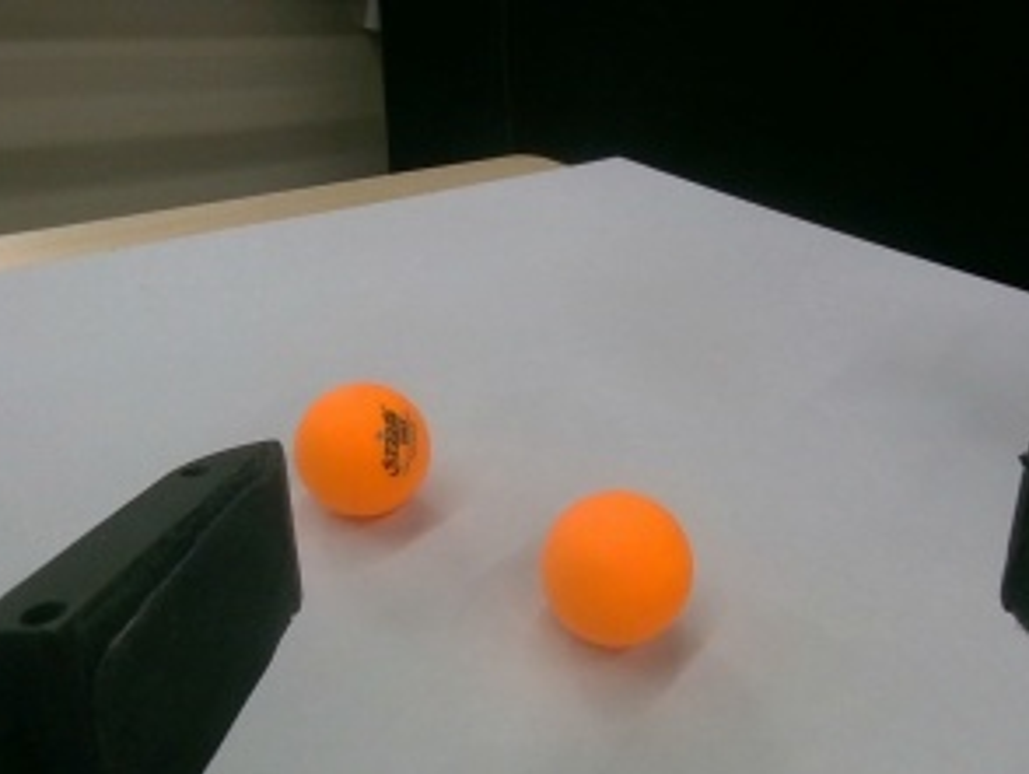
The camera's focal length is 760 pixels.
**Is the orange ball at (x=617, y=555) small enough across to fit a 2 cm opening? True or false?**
false

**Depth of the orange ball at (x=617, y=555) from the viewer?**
18.4 cm

